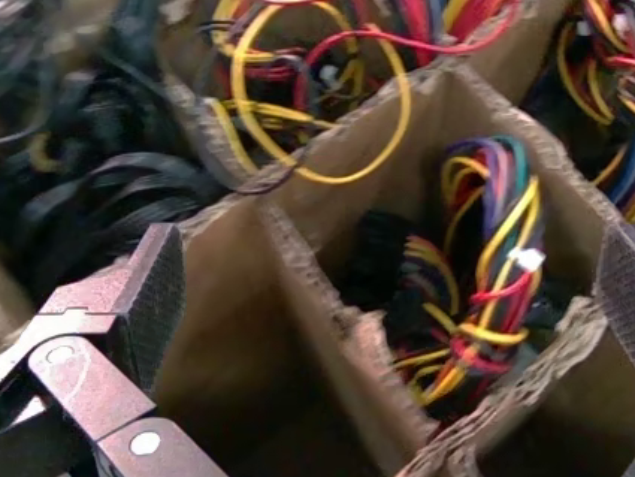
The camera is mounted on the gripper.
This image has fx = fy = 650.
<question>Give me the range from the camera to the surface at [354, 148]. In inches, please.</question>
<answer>8 in</answer>
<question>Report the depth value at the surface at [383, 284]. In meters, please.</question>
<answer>0.27 m</answer>
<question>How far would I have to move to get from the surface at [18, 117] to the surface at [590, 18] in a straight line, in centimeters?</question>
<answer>20 cm</answer>
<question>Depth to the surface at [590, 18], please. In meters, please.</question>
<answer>0.22 m</answer>
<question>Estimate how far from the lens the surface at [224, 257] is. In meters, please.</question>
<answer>0.21 m</answer>
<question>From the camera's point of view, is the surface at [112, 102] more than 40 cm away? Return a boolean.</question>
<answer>false</answer>
